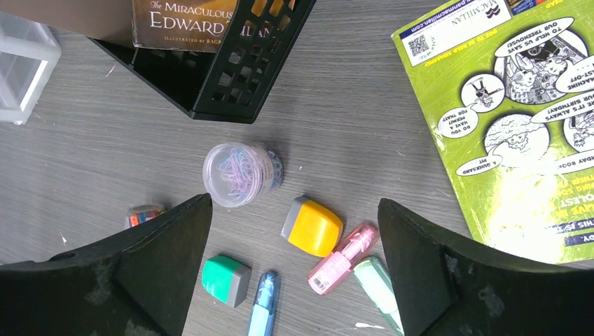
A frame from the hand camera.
how far forward along the approach axis is the yellow eraser at pixel (312, 229) relative to the finger tips
(Unit: metres) Return JSON.
=> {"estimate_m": 0.052}
Check whether the yellow eraser at pixel (312, 229) lies right of the TCP. Return JSON.
=> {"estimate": true}
From this vantage point, how far off is the green eraser at pixel (225, 273) in metres? Return JSON.
=> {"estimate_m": 0.328}
Give the lateral move that would center the gripper on the green eraser at pixel (225, 273). (Unit: metres) Return JSON. Positive means right.
=> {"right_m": -0.076}
